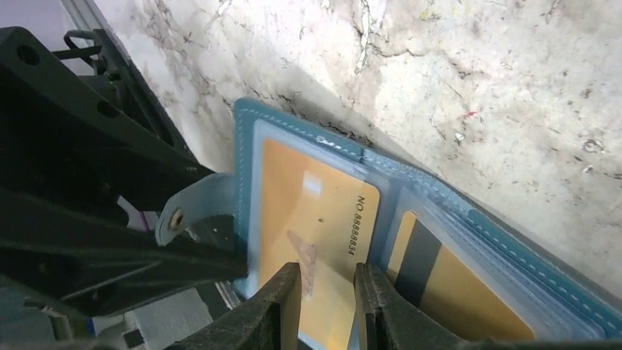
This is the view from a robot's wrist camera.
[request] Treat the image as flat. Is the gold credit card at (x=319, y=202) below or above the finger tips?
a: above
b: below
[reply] a
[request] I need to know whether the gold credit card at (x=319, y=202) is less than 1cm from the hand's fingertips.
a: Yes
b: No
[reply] b
